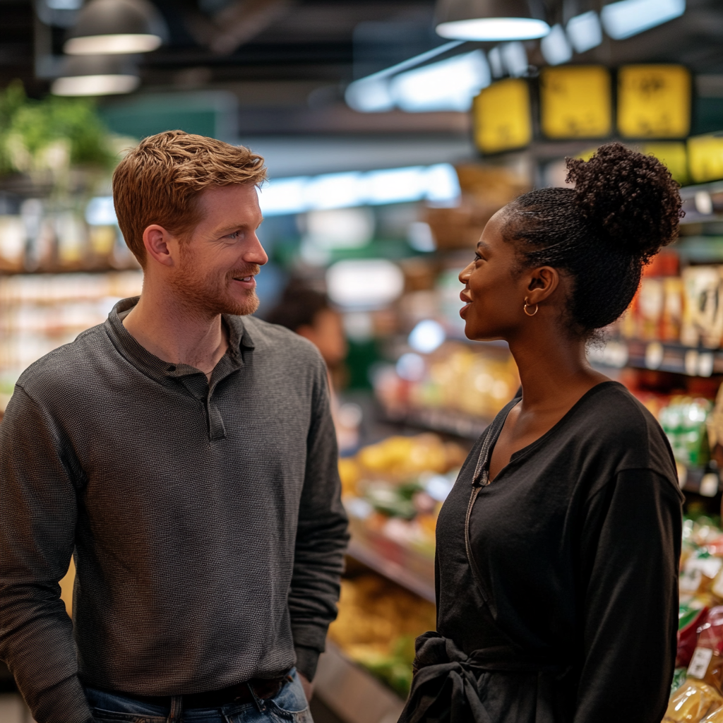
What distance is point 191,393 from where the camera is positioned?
1898 mm

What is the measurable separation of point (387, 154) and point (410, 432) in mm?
8364

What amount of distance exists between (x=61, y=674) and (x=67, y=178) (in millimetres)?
5474

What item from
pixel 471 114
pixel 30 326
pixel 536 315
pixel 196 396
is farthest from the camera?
pixel 30 326

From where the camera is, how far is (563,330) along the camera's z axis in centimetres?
162

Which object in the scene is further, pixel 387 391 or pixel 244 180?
pixel 387 391

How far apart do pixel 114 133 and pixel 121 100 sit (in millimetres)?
930

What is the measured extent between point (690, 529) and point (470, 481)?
53.4 inches

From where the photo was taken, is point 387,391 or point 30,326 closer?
point 387,391

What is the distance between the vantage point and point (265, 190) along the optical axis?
1285cm

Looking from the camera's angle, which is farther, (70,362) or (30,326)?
(30,326)

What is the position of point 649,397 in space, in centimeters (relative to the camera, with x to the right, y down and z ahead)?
(105, 13, 338)

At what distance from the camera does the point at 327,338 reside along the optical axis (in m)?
4.53

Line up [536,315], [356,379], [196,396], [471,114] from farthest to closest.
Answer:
1. [356,379]
2. [471,114]
3. [196,396]
4. [536,315]

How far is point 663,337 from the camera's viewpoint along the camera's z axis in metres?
3.24

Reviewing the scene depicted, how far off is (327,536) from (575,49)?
4.56 meters

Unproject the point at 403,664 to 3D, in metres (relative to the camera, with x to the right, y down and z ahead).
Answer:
(0.17, 1.23, 3.75)

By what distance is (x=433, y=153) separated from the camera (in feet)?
44.4

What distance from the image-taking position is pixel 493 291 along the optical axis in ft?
5.41

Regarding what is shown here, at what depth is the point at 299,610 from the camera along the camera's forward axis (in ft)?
7.06

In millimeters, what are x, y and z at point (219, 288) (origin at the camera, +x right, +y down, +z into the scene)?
(-286, -147, 1866)

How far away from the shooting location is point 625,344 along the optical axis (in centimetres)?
343

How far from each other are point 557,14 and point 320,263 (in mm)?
6682
